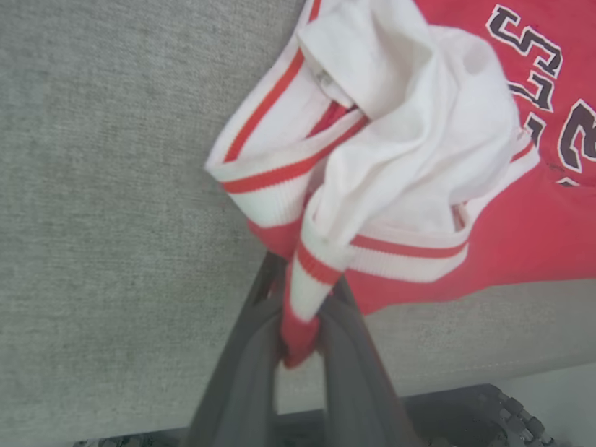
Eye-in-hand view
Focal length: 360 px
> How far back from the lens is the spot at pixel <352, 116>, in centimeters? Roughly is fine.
10 centimeters
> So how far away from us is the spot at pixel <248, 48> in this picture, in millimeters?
139 millimeters
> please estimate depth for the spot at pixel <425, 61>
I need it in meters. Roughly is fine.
0.09 meters
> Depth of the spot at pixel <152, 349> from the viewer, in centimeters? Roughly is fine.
13 centimeters
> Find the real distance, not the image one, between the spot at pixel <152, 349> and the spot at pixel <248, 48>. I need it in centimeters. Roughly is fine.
12 centimeters
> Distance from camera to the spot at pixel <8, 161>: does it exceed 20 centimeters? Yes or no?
no
